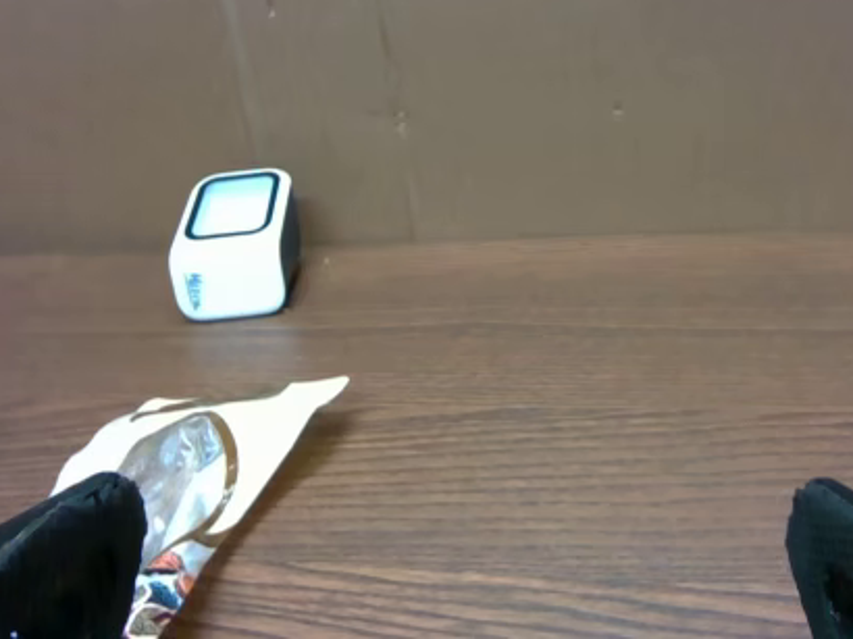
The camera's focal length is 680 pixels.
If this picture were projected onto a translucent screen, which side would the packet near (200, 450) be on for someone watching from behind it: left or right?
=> right
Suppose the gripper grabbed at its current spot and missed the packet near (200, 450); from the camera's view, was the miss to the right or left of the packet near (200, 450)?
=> right
